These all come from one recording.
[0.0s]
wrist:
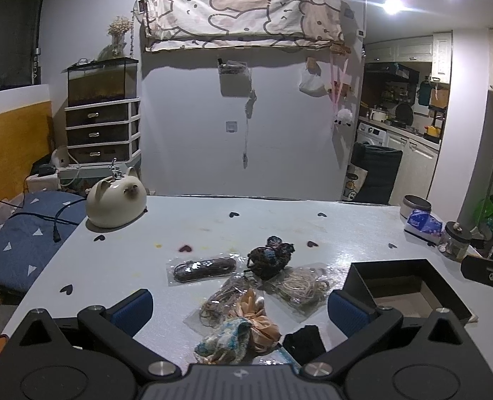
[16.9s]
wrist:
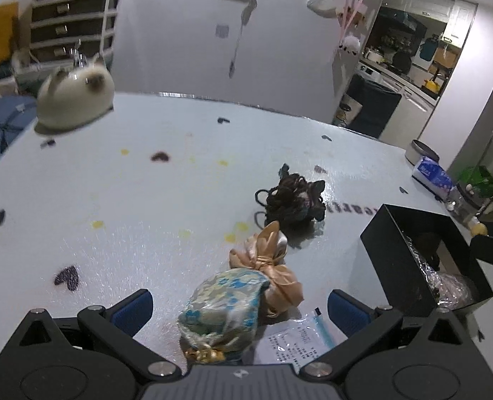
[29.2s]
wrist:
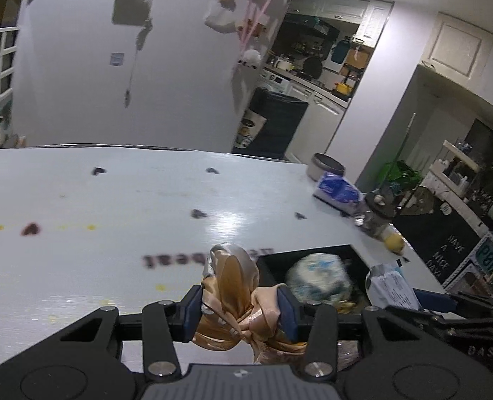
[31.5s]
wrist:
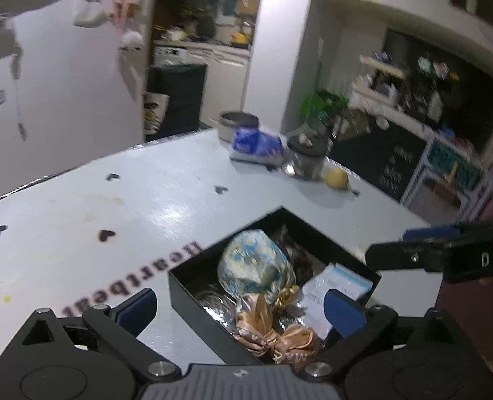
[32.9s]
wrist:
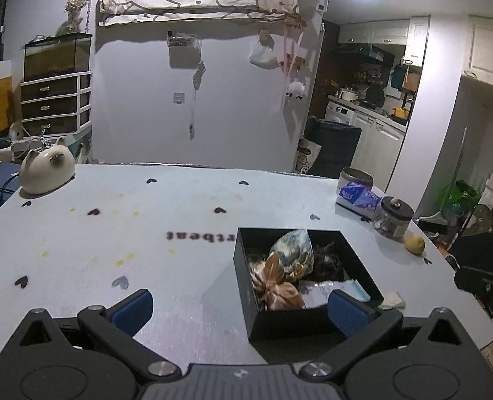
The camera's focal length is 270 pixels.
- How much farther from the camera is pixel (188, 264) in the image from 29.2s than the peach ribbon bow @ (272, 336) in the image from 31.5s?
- 15.0 cm
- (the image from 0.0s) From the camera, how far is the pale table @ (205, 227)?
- About 65.0 cm
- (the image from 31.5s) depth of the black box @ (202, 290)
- About 29.2 cm
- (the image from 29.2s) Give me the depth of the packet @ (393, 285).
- About 20.7 cm
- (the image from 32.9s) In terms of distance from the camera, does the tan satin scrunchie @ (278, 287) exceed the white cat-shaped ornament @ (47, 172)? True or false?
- False
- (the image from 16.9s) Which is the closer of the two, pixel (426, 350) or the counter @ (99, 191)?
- Pixel (426, 350)
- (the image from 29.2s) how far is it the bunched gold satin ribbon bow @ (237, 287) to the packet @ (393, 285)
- About 16.3 cm
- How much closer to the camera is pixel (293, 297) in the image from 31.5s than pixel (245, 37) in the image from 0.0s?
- 84.4 cm
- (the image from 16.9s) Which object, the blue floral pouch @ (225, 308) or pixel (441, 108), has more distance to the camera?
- Pixel (441, 108)
